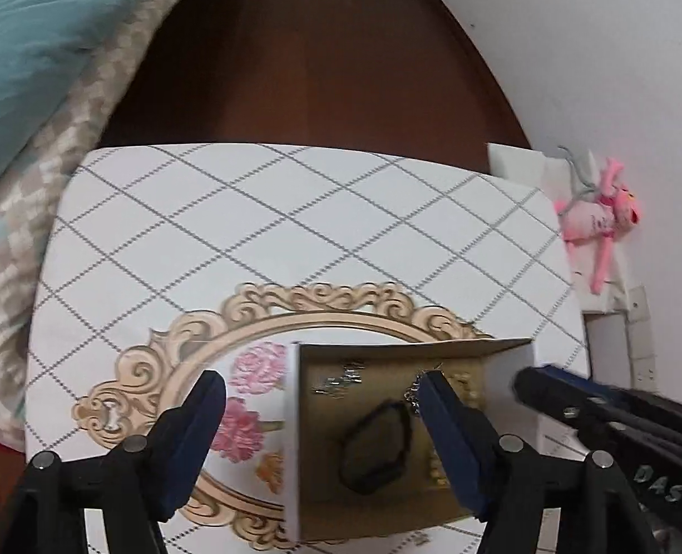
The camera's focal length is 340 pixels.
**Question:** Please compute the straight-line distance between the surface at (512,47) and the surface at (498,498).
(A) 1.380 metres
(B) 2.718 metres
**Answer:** A

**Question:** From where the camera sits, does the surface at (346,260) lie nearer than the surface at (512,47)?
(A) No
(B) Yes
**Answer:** B

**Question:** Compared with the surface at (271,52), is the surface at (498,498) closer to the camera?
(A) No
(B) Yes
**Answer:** B

